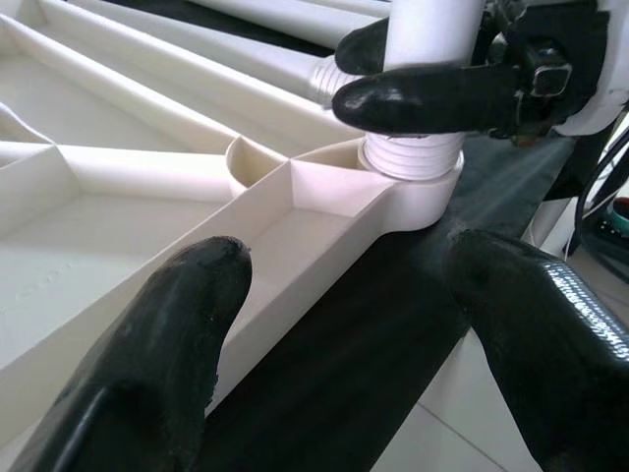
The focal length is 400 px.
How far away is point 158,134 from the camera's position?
0.816 feet

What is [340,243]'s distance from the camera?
18.1 cm

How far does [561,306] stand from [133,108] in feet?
0.88

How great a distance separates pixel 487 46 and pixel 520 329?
15.1 cm

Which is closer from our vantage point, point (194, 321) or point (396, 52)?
point (194, 321)

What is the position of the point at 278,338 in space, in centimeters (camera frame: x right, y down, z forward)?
(-1.7, 4.7, 17.5)

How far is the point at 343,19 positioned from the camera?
33.6 cm

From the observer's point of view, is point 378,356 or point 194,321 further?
point 378,356

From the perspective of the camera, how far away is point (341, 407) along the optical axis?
0.16 m

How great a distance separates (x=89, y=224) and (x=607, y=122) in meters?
0.24

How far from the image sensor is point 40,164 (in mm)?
202

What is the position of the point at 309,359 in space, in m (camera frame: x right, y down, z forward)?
(-0.004, 0.055, 0.171)

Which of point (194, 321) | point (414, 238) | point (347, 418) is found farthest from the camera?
point (414, 238)

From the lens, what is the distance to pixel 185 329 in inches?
2.56

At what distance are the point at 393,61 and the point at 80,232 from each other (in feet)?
0.56

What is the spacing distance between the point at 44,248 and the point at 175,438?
0.17m

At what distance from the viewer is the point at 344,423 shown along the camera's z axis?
0.15 m

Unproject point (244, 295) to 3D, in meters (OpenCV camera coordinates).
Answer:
(-0.018, 0.015, 0.096)

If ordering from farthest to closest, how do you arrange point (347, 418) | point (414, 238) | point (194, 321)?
point (414, 238)
point (347, 418)
point (194, 321)

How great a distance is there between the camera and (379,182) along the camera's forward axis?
7.77 inches

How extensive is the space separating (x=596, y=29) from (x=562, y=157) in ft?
0.50

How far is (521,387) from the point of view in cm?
7.2
